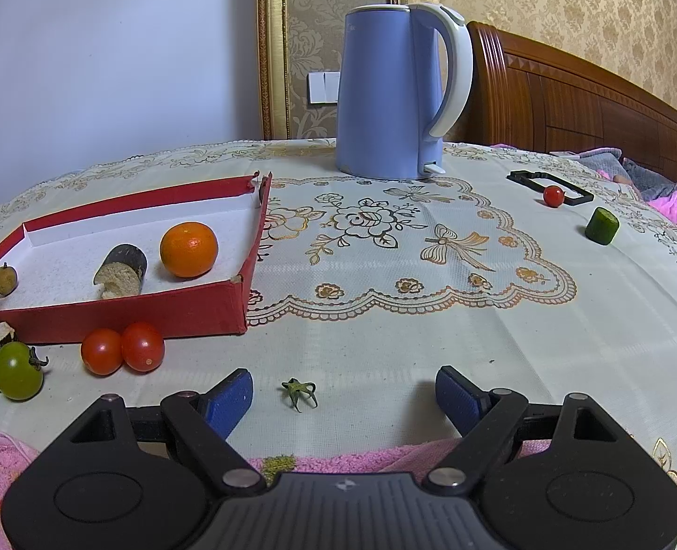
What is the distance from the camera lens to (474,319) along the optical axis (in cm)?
19.5

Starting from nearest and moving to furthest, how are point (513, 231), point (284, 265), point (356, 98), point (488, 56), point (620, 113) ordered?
point (284, 265) < point (513, 231) < point (356, 98) < point (488, 56) < point (620, 113)

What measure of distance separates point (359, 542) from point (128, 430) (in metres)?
0.06

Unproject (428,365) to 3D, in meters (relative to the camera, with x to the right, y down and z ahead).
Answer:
(0.045, 0.045, 0.167)

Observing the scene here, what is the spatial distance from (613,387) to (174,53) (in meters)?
1.12

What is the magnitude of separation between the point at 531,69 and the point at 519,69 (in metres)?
0.06

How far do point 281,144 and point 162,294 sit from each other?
0.52 meters

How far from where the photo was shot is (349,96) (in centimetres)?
40.2

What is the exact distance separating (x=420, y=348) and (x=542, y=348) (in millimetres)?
73

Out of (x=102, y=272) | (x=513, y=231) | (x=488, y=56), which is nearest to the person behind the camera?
(x=102, y=272)

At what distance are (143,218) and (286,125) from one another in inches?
25.72

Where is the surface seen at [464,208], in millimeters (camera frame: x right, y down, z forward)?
(128, -69, 337)

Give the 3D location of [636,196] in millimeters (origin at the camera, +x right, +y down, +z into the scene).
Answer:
(545, -153, 457)

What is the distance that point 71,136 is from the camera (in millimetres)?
783

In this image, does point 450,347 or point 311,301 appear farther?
point 311,301

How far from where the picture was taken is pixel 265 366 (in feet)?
0.56

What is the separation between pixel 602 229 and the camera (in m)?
0.28

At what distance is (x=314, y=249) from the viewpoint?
271 millimetres

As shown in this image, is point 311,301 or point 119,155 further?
point 119,155

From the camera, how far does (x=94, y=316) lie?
0.16 metres

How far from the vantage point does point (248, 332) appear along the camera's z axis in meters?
0.19

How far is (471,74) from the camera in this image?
319 mm

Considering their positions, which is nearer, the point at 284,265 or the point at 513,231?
the point at 284,265
